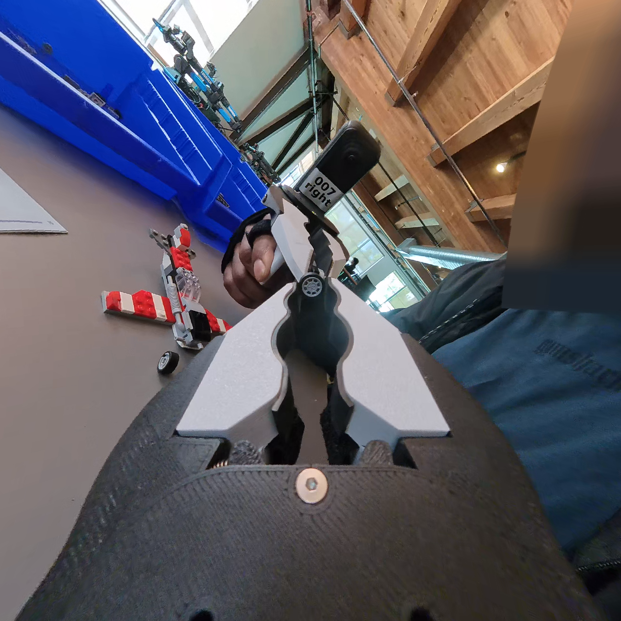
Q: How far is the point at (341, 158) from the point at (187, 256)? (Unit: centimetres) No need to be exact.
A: 17 centimetres
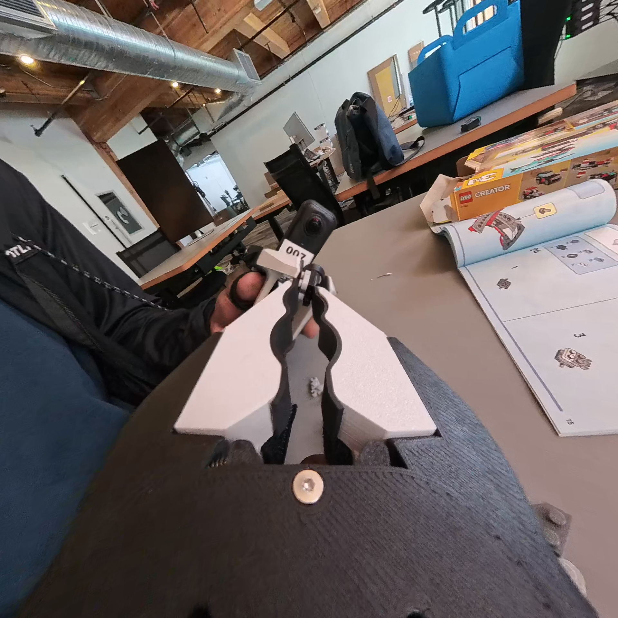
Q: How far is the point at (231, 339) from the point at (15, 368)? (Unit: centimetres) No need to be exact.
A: 24 centimetres
